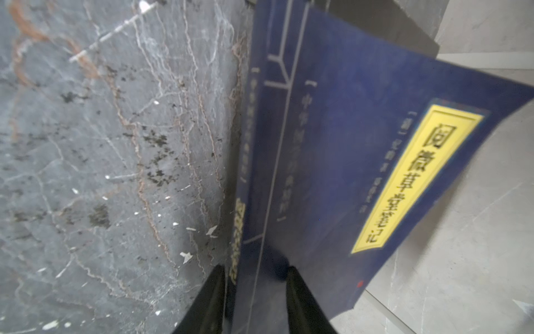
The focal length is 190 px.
[INFO] measured depth of the navy book at [361, 145]: 8 cm
[INFO] the navy book at [361, 145] left-right relation to gripper: right
[INFO] vertical aim offset for the navy book at [361, 145], gripper frame: 6 cm up
